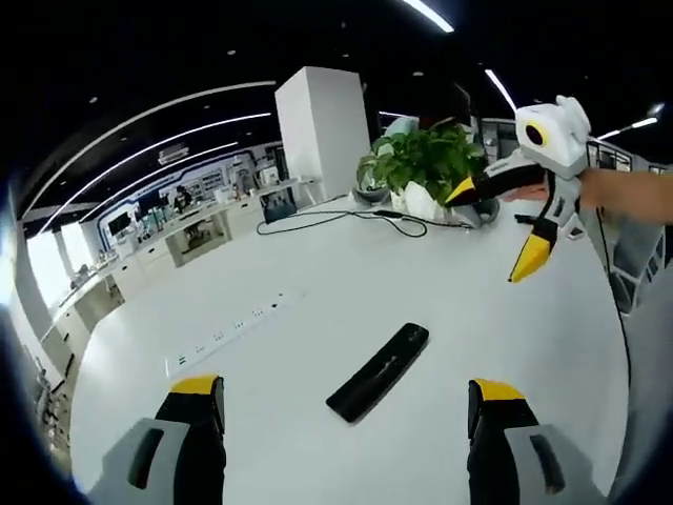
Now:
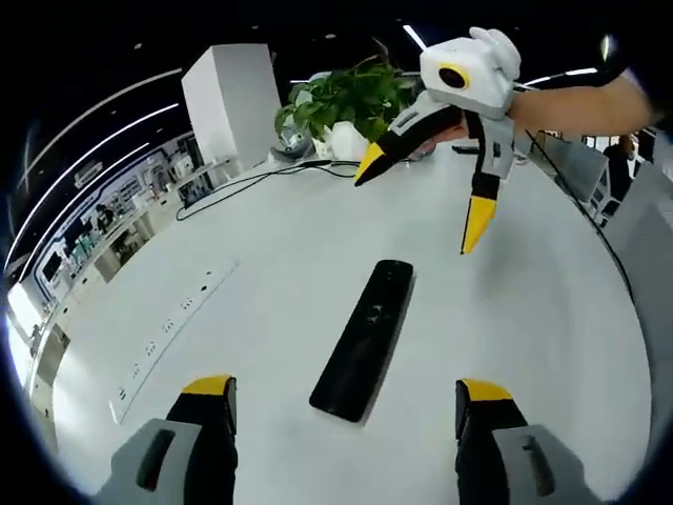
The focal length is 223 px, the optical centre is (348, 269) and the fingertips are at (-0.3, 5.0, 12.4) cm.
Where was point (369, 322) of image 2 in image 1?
[383, 365]
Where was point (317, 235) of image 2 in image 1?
[372, 286]
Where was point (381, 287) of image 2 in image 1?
[400, 343]
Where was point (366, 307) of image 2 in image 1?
[385, 354]
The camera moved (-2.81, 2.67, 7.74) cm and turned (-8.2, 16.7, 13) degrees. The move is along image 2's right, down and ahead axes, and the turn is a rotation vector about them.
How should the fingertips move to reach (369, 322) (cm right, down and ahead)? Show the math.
In image 1: (383, 365)
Lens distortion: too large to triangulate
Depth by eye ≈ 17.7 cm
Right of the camera = (x - centre x) * depth / focal length = (369 - 348) * 17.7 / 223 = 1.7 cm
Down from the camera = (y - centre y) * depth / focal length = (322 - 269) * 17.7 / 223 = 4.2 cm
Offset = (right, down, depth) - fingertips = (1.7, 4.2, 17.7) - (-0.3, 5.0, 12.4) = (2.0, -0.8, 5.3) cm
Between the fingers? no
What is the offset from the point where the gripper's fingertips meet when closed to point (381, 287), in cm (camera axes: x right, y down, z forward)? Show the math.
In image 1: (400, 343)
Lens distortion: too large to triangulate
Depth by eye ≈ 20.3 cm
Right of the camera = (x - centre x) * depth / focal length = (381 - 348) * 20.3 / 223 = 3.0 cm
Down from the camera = (y - centre y) * depth / focal length = (287 - 269) * 20.3 / 223 = 1.6 cm
Offset = (right, down, depth) - fingertips = (3.0, 1.6, 20.3) - (-0.3, 5.0, 12.4) = (3.3, -3.4, 7.9) cm
Between the fingers? no
